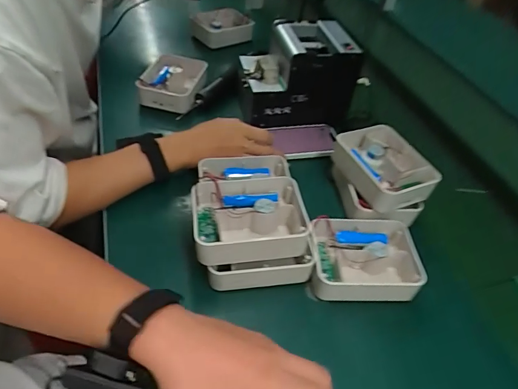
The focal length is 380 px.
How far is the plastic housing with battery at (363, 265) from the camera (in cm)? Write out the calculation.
Opposite edges: (311, 276), (427, 276)
Real span: about 14.6 cm
Span in pixels = 427 - 311 = 116 px
Depth = focal length * real span / span in pixels = 380 * 14.6 / 116 = 47.8 cm
